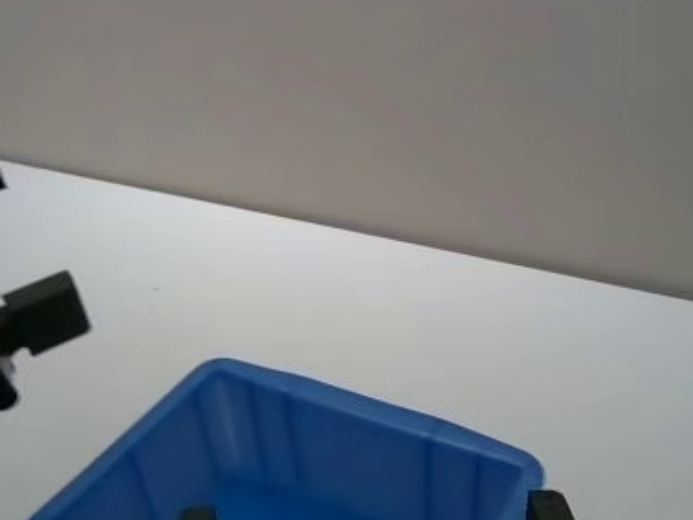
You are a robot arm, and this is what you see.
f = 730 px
point (171,374) distance from lens: 19.1 inches
closer to camera (point (426,203) vs point (658,47)): Point (658,47)
camera-to-point (394,223) distance: 24.0 inches
point (47,262) distance from viewpoint: 24.1 inches
sensor-to-point (467,277) distance: 21.6 inches
point (4,383) observed depth: 7.5 inches
